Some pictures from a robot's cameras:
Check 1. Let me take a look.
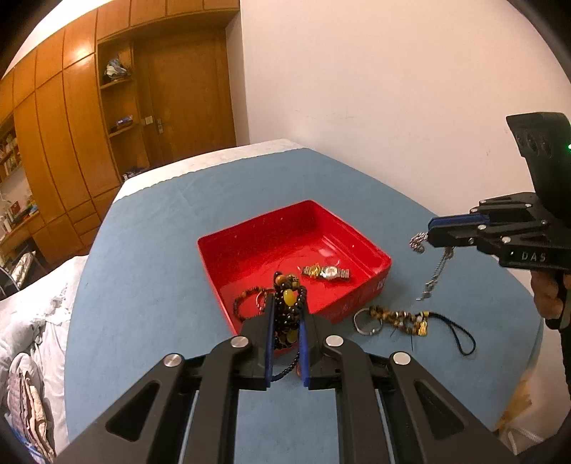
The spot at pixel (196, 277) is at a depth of 15.0 inches.
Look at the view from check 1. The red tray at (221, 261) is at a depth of 16.1 inches.
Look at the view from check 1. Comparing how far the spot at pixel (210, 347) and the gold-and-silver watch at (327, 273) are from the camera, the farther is the gold-and-silver watch at (327, 273).
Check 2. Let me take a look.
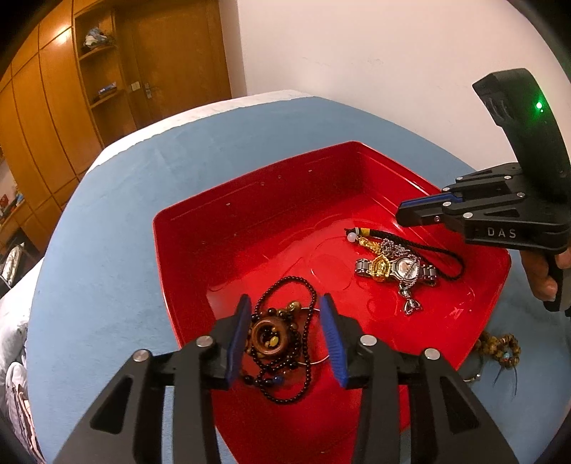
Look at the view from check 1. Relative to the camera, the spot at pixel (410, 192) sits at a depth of 25.8 inches.
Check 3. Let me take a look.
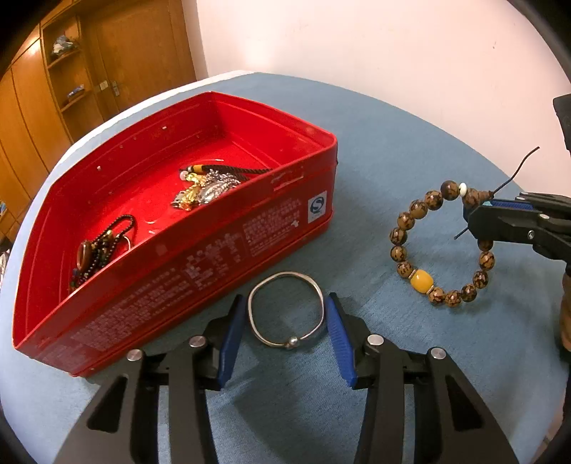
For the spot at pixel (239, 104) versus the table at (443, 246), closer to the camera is the table at (443, 246).
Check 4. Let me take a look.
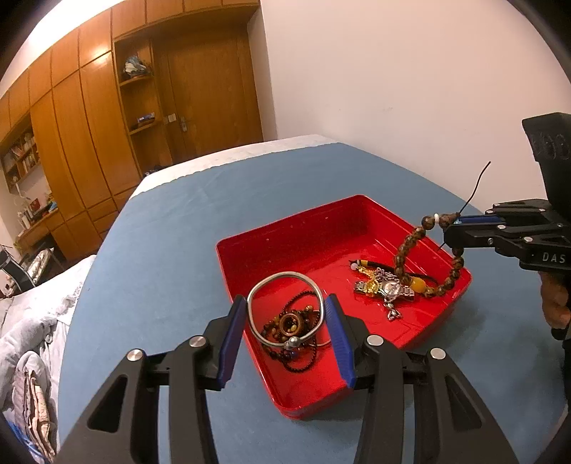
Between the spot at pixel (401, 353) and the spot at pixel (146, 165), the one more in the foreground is the spot at pixel (401, 353).
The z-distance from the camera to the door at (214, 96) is 76.0 inches.
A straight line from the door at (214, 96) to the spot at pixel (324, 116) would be 62.1 inches long.
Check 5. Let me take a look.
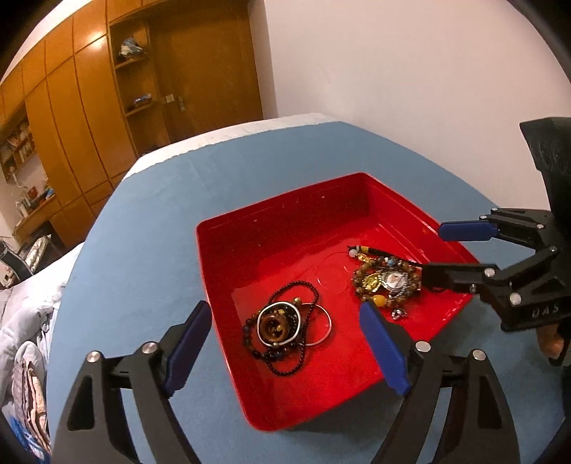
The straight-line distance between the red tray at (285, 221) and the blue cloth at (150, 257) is 9.0 inches.
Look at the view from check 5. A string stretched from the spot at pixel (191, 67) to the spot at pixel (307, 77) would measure 58.5 inches.
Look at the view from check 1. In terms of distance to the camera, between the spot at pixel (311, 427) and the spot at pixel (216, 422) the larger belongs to the spot at pixel (311, 427).
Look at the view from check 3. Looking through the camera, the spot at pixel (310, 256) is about 5.6 inches away.
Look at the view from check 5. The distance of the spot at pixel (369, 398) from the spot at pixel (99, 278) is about 17.1 inches.
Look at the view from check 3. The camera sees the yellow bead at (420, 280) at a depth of 4.5 inches.
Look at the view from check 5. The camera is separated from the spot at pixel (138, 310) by 9.3 inches.
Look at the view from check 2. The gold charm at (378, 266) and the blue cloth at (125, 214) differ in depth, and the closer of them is the gold charm.
